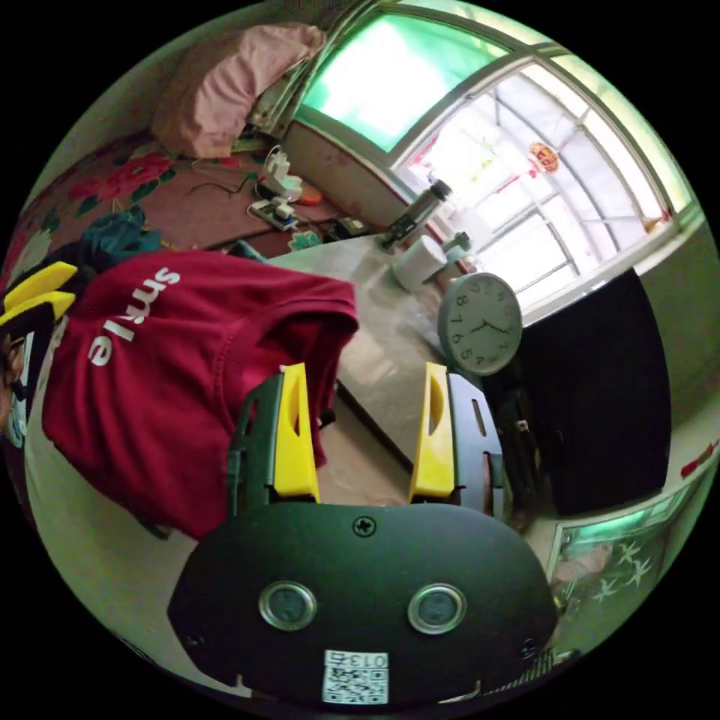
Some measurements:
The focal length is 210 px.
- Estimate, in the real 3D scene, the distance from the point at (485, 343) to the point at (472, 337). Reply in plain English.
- The 3D distance between the point at (485, 343) and the point at (472, 337) comes to 34 mm.
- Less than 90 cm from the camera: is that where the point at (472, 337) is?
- yep
